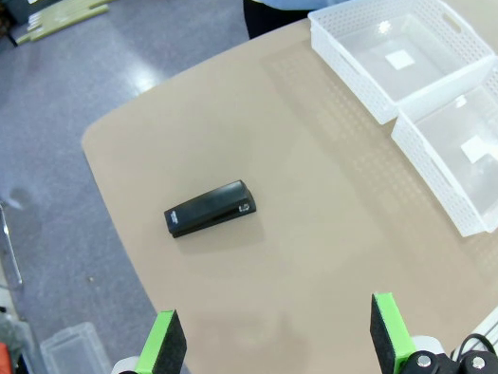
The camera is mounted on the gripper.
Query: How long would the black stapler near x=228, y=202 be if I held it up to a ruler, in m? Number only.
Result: 0.114
